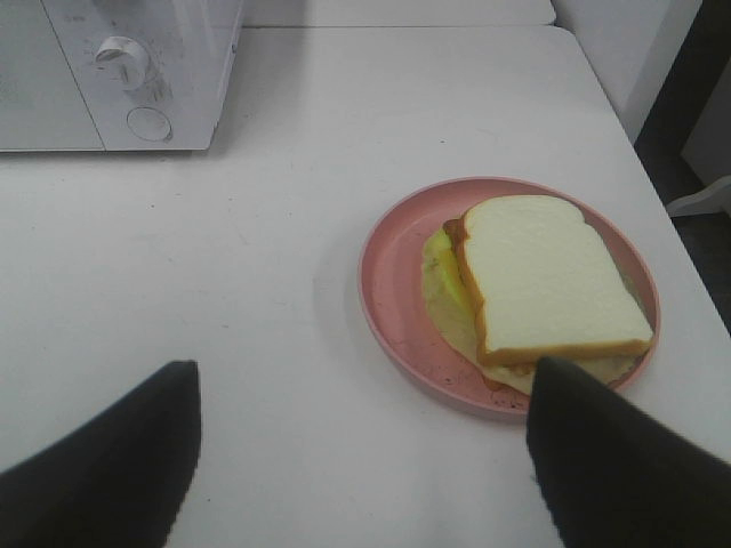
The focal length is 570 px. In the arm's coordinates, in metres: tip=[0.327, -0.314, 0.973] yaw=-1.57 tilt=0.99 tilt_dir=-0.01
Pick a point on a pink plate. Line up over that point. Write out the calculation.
Pink plate: pixel (388, 291)
Going straight down, the gripper lands: below the image
Offset right in the image ≈ 0.028 m
Offset up in the image ≈ 0.180 m
Image right, in the arm's axes = (cos(yaw), sin(yaw)) = (cos(-1.57), sin(-1.57)) = (0.001, -1.000)
Image up, in the arm's axes = (-sin(yaw), cos(yaw)) = (1.000, 0.001)
Move = offset right · image right + offset up · image up = 0.028 · (0.001, -1.000) + 0.180 · (1.000, 0.001) = (0.180, -0.028) m
Goal = tip + move = (0.327, -0.314) + (0.180, -0.028) = (0.507, -0.342) m
Distance to move = √(0.180² + (-0.028)²) = 0.182 m
Lined up before moving (within 0.02 m)? 0.182 ≥ 0.02, so no
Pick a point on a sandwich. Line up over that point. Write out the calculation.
Sandwich: pixel (548, 287)
Going straight down, the gripper lands: below the image
Offset right in the image ≈ 0.129 m
Offset up in the image ≈ 0.154 m
Image right, in the arm's axes = (cos(yaw), sin(yaw)) = (cos(-1.57), sin(-1.57)) = (0.001, -1.000)
Image up, in the arm's axes = (-sin(yaw), cos(yaw)) = (1.000, 0.001)
Move = offset right · image right + offset up · image up = 0.129 · (0.001, -1.000) + 0.154 · (1.000, 0.001) = (0.154, -0.129) m
Goal = tip + move = (0.327, -0.314) + (0.154, -0.129) = (0.481, -0.443) m
Distance to move = √(0.154² + (-0.129)²) = 0.201 m
Lined up before moving (within 0.02 m)? 0.201 ≥ 0.02, so no
